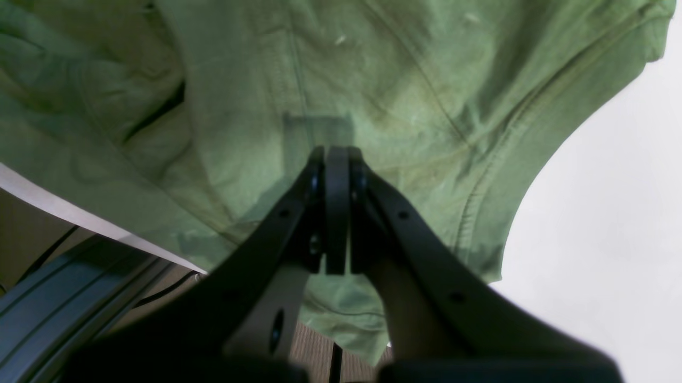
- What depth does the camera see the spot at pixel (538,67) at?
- 5.4 inches
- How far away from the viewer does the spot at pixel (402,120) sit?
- 5.9 inches
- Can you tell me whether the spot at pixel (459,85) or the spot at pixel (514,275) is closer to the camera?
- The spot at pixel (459,85)
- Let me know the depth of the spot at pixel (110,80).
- 6.0 inches
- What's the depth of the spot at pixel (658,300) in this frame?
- 7.6 inches
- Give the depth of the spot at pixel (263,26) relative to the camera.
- 5.5 inches
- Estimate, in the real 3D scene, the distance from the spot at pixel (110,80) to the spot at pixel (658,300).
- 14.3 inches
